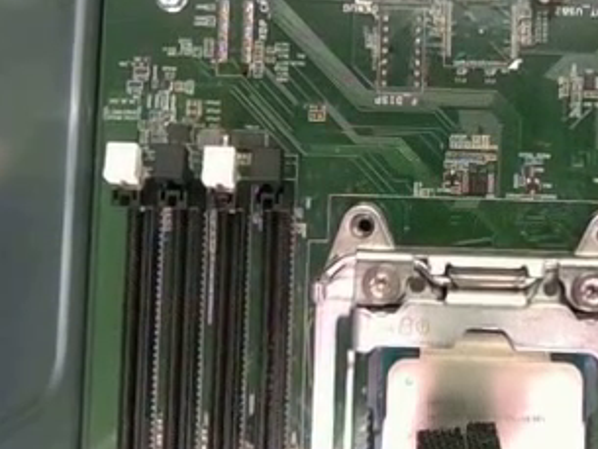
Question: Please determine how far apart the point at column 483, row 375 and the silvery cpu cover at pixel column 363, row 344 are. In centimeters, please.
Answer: 2.7 cm

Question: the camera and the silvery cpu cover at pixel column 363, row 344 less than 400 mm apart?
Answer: yep

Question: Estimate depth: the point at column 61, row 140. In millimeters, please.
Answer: 177 mm

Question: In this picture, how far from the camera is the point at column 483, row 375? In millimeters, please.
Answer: 169 mm

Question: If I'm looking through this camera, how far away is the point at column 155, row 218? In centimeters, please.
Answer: 18.2 cm

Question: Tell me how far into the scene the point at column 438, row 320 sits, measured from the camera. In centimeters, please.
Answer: 17.0 cm

